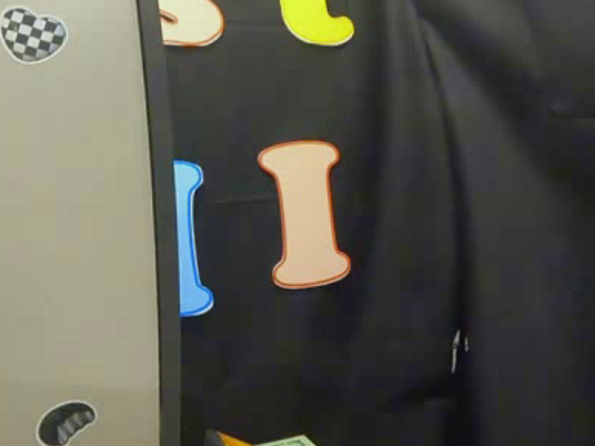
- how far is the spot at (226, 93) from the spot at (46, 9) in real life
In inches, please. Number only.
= 24
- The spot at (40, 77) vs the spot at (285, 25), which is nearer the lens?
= spot at (40, 77)
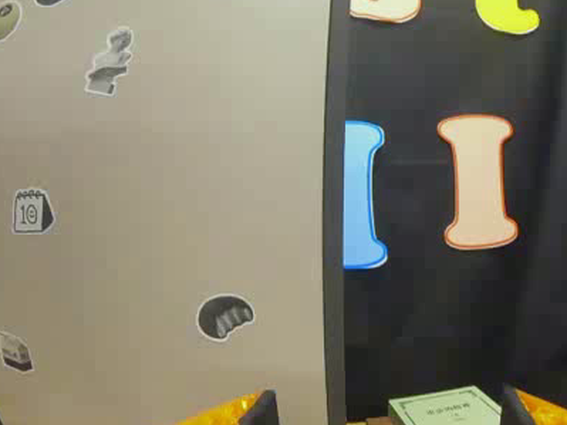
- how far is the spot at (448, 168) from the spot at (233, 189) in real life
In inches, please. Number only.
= 29
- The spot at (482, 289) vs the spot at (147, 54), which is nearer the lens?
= spot at (147, 54)
